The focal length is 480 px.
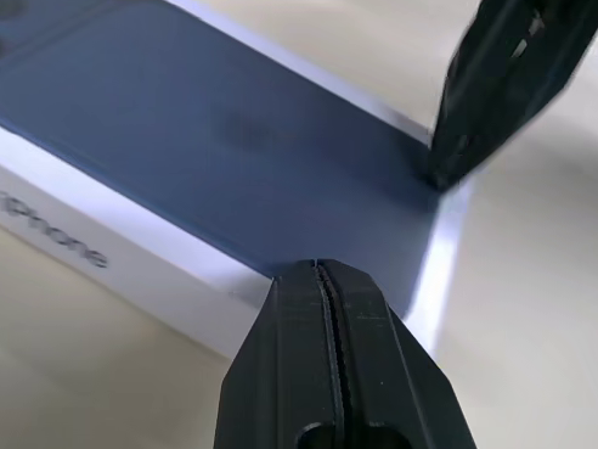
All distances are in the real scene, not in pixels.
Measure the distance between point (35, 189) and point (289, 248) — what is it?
0.055 metres

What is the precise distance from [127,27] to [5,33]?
3.3 centimetres

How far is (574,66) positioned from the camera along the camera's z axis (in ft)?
0.431

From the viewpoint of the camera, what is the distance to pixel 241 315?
9.7 cm

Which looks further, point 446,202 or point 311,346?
point 446,202

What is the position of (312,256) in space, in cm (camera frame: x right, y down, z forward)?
(0.3, 0.7, 10.7)

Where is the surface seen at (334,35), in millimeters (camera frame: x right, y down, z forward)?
(17, -87, 224)

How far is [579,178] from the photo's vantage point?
222 millimetres

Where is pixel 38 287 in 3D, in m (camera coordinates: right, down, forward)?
(-0.058, 0.014, 0.104)

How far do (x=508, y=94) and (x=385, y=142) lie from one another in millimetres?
36

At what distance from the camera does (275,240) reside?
106mm

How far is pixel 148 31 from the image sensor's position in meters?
0.139

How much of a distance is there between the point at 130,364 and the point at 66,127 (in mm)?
55

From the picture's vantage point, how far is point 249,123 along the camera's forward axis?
0.428 ft

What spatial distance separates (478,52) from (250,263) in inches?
3.47

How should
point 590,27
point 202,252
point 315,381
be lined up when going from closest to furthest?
point 315,381
point 202,252
point 590,27

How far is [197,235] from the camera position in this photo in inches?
3.98

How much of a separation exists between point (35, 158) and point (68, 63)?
1.25 inches

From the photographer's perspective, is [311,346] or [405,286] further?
[405,286]

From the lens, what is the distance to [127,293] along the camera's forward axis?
107mm

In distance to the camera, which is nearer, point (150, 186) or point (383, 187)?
point (150, 186)

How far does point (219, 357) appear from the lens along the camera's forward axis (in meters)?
0.107

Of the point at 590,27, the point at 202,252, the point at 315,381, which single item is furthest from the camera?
the point at 590,27
